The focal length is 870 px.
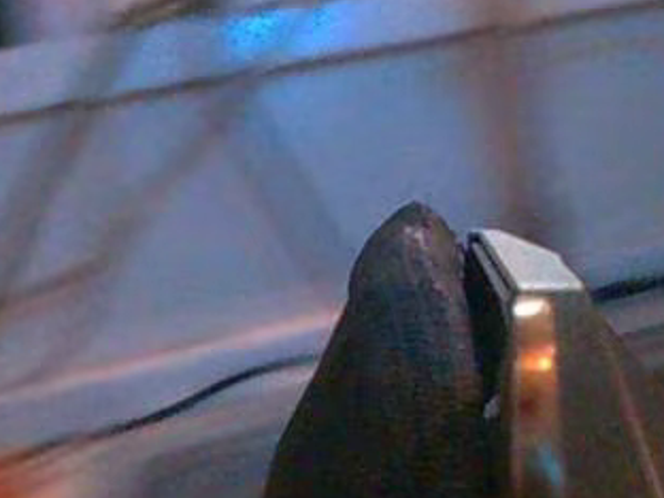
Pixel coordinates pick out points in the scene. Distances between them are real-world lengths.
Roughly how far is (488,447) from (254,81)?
1.517ft

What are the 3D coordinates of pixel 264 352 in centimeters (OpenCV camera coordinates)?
(-4.3, 6.5, 55.6)

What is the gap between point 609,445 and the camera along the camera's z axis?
0.066 m

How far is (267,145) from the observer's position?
52.2 cm

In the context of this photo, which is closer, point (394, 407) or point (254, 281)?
point (394, 407)

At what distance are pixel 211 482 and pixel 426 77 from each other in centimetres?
26.6

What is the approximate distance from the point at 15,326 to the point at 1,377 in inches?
1.34

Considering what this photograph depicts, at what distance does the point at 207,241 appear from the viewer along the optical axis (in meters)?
0.537

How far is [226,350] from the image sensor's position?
0.555 meters

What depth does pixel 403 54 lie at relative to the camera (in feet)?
1.716

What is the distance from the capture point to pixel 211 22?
0.494 metres

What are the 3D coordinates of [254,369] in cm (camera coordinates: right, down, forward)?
(-4.9, 7.6, 55.5)

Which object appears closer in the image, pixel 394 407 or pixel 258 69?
pixel 394 407

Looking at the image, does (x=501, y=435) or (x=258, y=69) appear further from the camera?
(x=258, y=69)

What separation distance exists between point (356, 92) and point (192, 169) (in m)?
0.110

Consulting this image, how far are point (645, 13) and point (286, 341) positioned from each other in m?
0.320

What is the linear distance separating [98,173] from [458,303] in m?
0.459

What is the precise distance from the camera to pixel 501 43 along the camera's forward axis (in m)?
0.505

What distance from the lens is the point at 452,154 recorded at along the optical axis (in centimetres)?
53.8

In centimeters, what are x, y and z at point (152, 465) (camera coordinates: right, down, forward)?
(-9.8, 11.7, 48.6)

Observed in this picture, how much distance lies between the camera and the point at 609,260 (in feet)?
1.910
